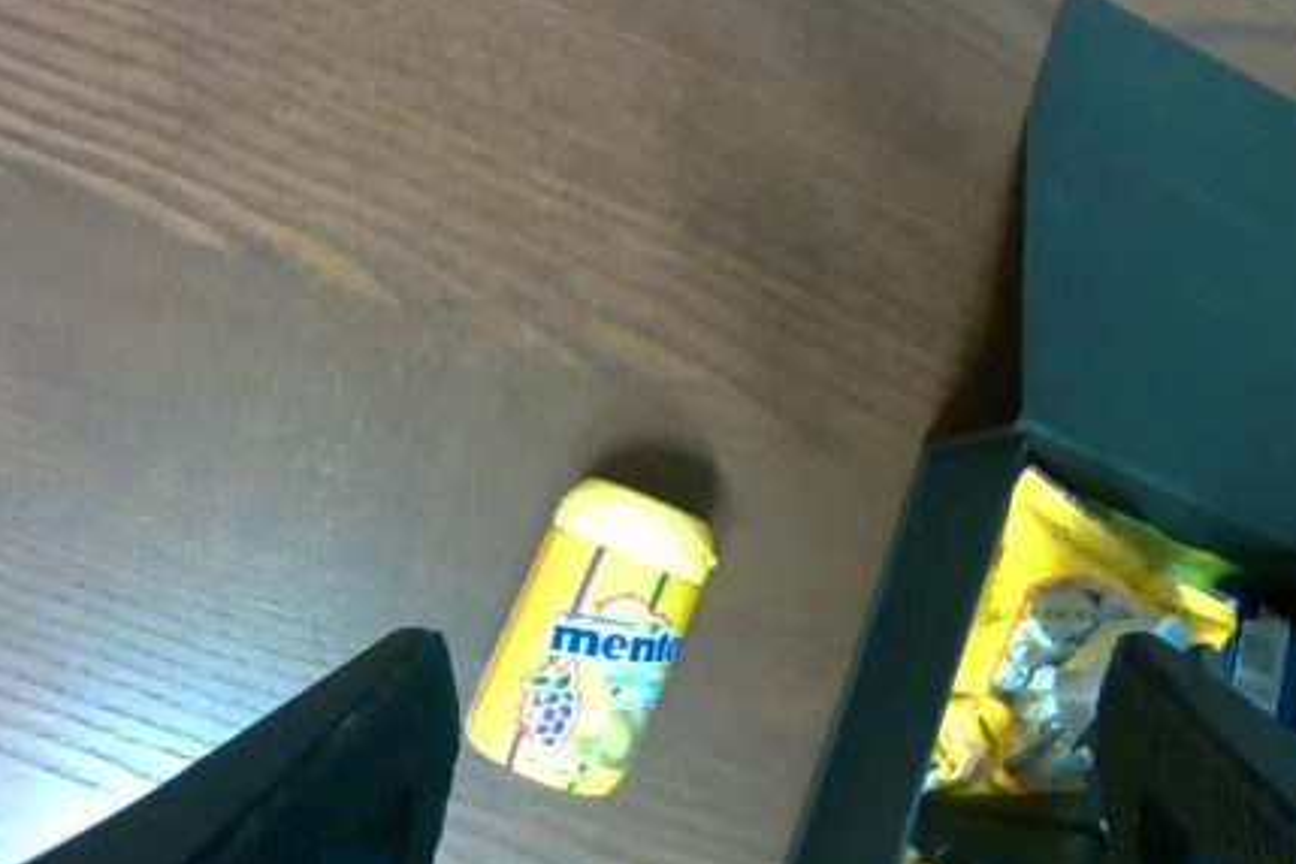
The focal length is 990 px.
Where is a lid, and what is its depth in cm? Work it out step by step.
Pixel: (635, 527)
Opposite edges: (566, 496), (714, 558)
Span in the image = sqrt((714 - 566)^2 + (558 - 496)^2) = 160 px
True span: about 5.3 cm
Depth = focal length * true span / span in the image = 990 * 5.3 / 160 = 32.8 cm
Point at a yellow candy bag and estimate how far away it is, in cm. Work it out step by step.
Pixel: (1080, 590)
Opposite edges: (964, 792), (1132, 545)
Span in the image = sqrt((1132 - 964)^2 + (792 - 545)^2) = 299 px
True span: about 10.3 cm
Depth = focal length * true span / span in the image = 990 * 10.3 / 299 = 34.1 cm
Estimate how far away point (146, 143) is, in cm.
35.3
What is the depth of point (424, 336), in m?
0.37
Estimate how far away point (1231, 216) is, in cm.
46.9
